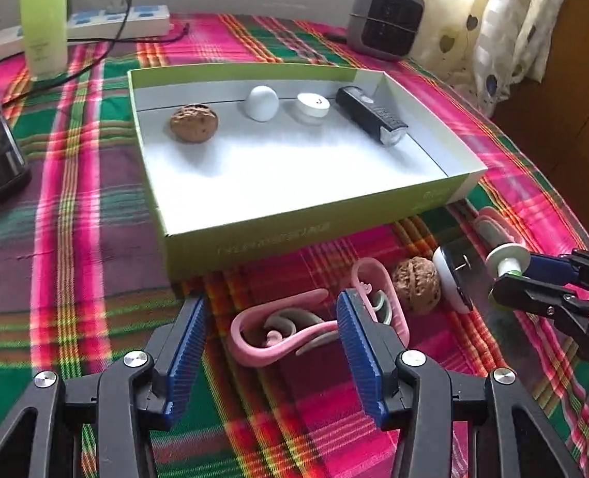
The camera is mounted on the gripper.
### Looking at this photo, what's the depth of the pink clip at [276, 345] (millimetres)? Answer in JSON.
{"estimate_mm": 122}

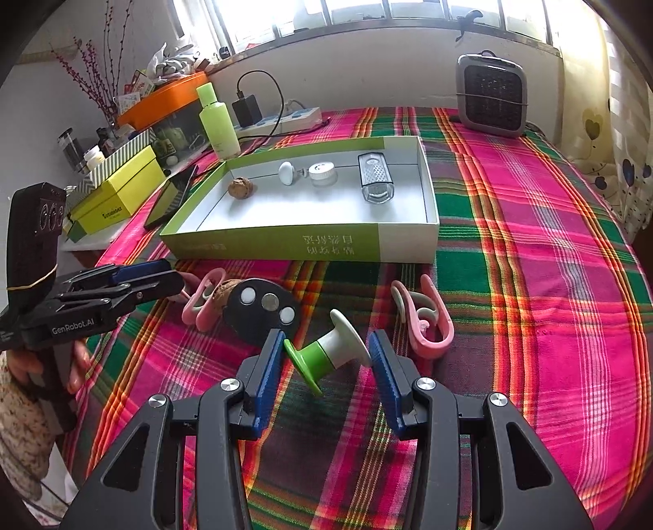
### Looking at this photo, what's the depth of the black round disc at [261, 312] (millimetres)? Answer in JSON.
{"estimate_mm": 142}

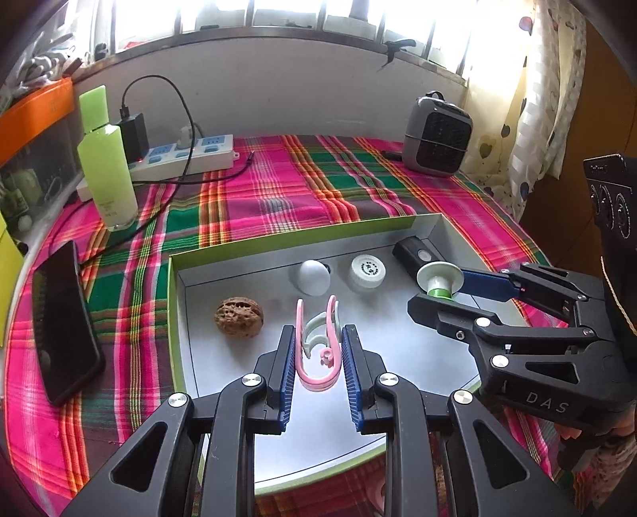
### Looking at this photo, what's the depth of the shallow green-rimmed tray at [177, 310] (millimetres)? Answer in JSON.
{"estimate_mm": 133}

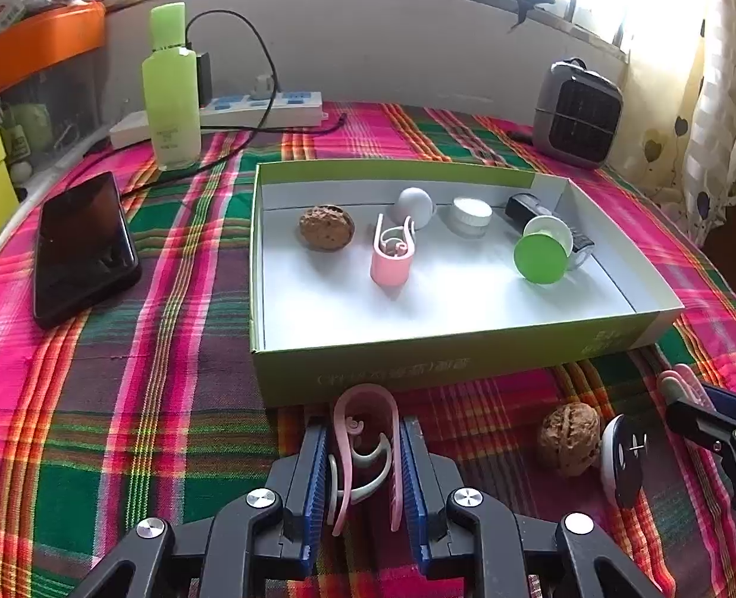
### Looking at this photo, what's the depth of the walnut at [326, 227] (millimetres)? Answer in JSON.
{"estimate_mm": 190}

